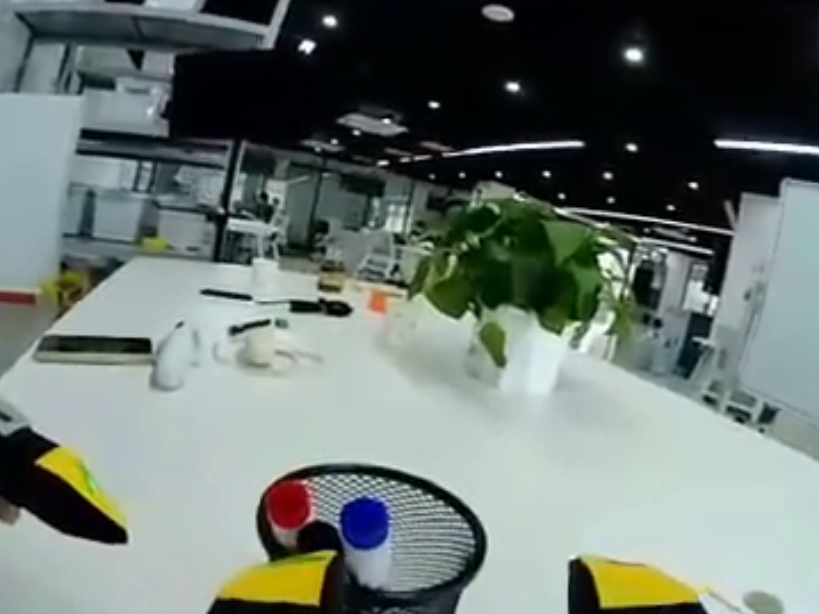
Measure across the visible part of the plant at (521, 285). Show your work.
Real size: about 32.8 cm
Edges: (432, 253), (625, 323)
Size in pixels = sqrt((625 - 432)^2 + (323 - 253)^2) = 205 px
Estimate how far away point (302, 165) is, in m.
4.777
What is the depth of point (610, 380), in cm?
102.6
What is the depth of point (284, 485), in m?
0.143
